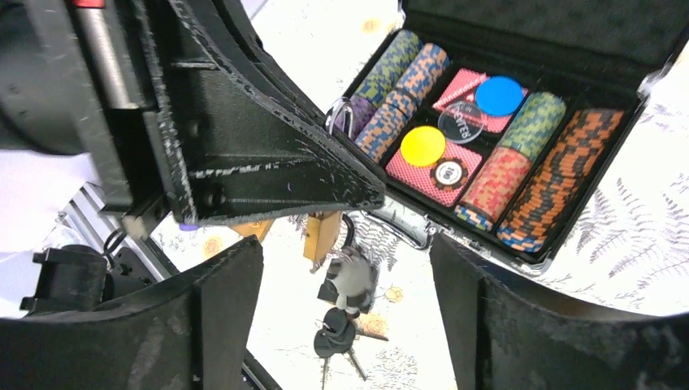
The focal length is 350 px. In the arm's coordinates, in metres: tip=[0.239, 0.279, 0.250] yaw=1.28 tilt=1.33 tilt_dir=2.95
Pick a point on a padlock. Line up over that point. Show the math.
Padlock: at (323, 221)
Where the gripper would land: (437, 311)
Offset right in the picture ≈ -0.015 m
Offset up in the picture ≈ 0.015 m
Picture right, in the arm's axes = (cos(yaw), sin(yaw)) = (cos(1.28), sin(1.28)) = (0.287, 0.958)
Picture up, in the arm's axes = (-sin(yaw), cos(yaw)) = (-0.958, 0.287)
Move = offset right × picture right + offset up × picture up = -0.015 × (0.287, 0.958) + 0.015 × (-0.958, 0.287) = (-0.019, -0.010) m
Target = tip + move = (0.239, 0.279) + (-0.019, -0.010) = (0.220, 0.269) m
Distance to move = √((-0.019)² + (-0.010)²) = 0.021 m
Already lined up (within 0.02 m)? 0.021 ≥ 0.02, so no
